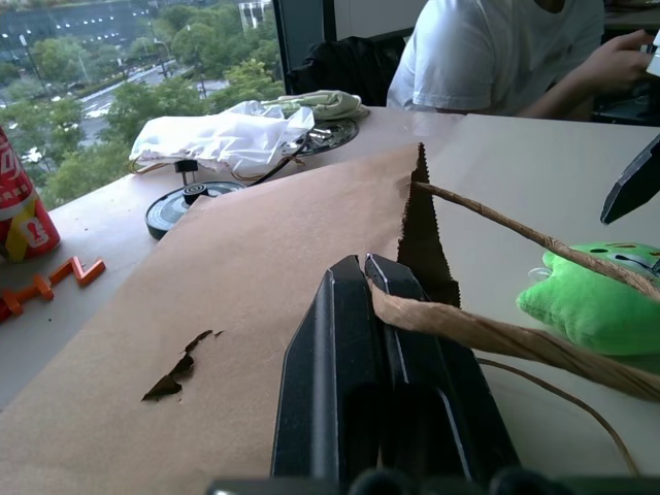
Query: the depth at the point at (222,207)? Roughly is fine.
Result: 218 millimeters
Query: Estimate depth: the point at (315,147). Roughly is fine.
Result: 607 millimeters
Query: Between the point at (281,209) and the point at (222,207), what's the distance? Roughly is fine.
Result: 49 millimeters
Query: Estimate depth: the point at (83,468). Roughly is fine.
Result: 106 millimeters
